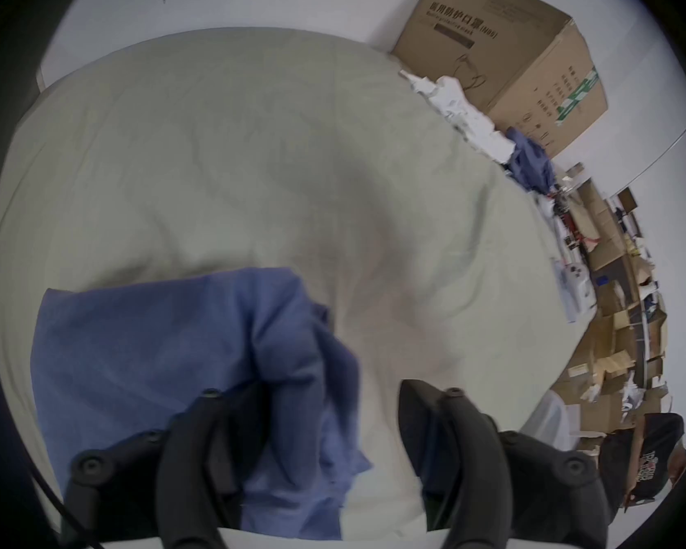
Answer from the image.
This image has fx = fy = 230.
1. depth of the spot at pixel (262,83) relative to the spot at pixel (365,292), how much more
Approximately 0.078m.
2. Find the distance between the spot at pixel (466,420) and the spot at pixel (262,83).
It comes to 0.429m.
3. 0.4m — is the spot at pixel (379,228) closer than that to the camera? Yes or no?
yes
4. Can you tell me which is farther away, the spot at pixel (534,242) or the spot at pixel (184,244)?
I think the spot at pixel (534,242).
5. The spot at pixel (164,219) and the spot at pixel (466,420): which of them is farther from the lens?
The spot at pixel (164,219), by depth.
